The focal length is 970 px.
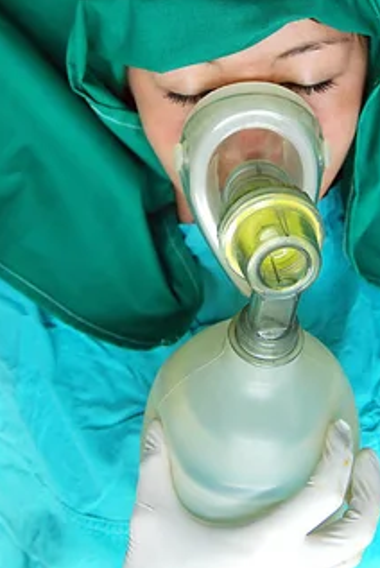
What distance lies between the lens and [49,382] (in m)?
1.09

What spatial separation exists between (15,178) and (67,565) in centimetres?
44

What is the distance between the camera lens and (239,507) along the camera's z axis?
0.84 m

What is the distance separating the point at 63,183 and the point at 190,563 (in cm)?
42

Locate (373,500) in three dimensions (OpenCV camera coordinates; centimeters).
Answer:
(17, 20, 91)

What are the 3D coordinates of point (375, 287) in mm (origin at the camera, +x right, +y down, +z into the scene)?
(217, 4, 1130)

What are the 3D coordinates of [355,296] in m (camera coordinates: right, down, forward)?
(0.19, 0.01, 1.11)

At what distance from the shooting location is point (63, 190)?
1.05 meters

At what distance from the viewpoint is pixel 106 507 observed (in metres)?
1.09

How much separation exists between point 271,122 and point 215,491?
316mm

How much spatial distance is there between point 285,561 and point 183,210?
401mm

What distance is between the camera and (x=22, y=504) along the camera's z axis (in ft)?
3.75

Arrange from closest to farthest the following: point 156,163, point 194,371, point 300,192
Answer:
point 300,192, point 194,371, point 156,163

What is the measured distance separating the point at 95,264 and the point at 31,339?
0.11 m

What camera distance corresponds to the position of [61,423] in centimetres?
109

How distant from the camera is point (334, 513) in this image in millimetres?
942

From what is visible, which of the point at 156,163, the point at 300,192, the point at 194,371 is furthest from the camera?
the point at 156,163

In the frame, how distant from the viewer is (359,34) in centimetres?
87

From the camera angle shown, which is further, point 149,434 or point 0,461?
point 0,461

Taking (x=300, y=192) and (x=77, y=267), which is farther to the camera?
(x=77, y=267)

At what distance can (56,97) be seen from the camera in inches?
39.0

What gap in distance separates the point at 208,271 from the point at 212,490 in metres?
0.31

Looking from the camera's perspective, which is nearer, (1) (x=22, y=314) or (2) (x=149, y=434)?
(2) (x=149, y=434)
